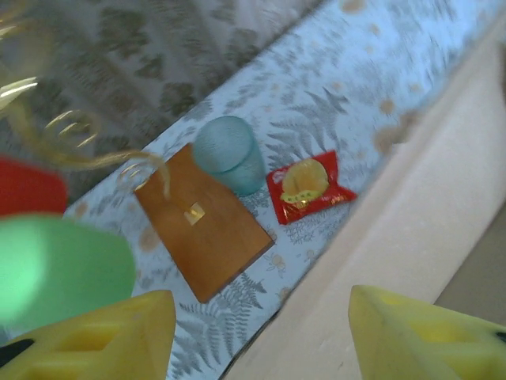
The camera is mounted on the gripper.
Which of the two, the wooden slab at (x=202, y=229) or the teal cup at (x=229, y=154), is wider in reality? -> wooden slab
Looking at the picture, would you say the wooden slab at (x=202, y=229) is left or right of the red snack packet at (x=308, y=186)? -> left
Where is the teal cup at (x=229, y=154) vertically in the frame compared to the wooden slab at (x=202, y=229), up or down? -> up
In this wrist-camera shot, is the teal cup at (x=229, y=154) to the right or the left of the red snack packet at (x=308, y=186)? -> left
